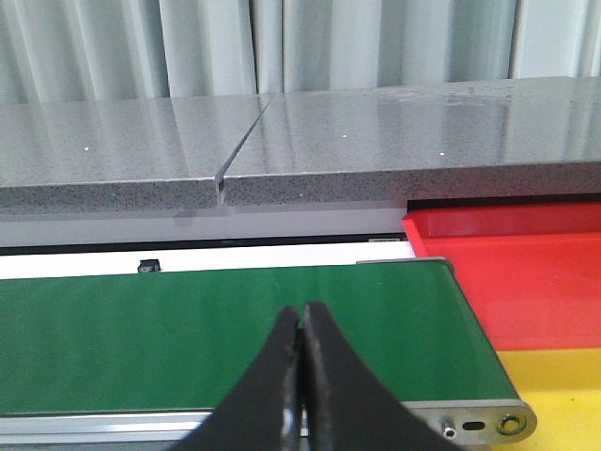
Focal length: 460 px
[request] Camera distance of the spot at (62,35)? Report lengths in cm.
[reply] 114.0 cm
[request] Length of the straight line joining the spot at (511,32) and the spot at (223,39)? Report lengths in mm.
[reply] 649 mm
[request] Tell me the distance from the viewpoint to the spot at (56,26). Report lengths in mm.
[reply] 1130 mm
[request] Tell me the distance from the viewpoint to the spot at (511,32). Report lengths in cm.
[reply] 104.8 cm
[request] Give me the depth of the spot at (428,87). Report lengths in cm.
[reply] 102.9 cm
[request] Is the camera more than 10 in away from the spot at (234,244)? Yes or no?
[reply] yes
